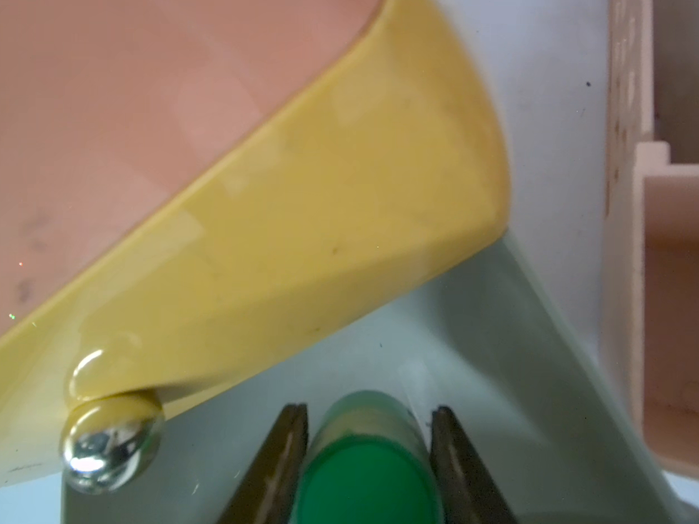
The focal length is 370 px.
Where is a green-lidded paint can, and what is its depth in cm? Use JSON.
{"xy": [368, 488], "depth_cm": 7.1}
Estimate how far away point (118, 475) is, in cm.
8.5
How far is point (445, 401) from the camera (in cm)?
18.8
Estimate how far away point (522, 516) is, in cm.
15.9
